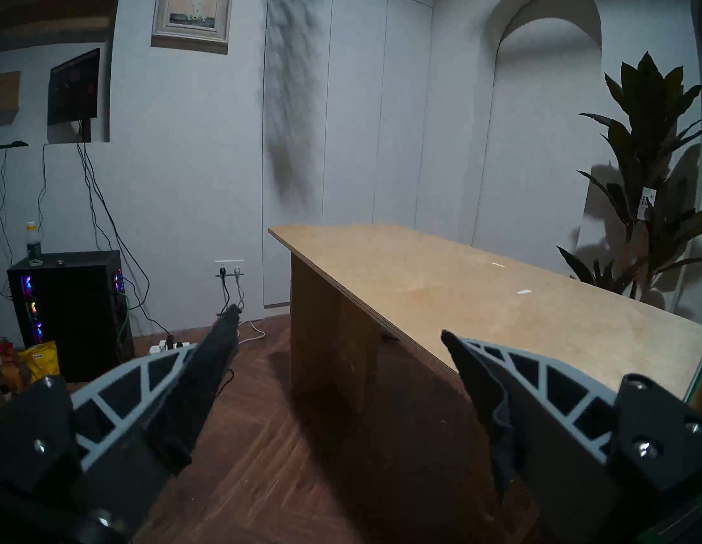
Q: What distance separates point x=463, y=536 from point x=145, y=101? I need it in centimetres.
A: Around 226.5 cm
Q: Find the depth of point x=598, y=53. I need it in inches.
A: Around 51.0 in
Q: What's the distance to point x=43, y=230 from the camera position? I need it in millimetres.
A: Around 1366 mm
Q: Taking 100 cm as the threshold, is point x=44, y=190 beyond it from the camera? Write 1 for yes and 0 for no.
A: 1
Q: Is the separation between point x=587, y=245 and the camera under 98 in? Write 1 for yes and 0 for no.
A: 1
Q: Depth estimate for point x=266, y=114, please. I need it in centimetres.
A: Around 173.6 cm
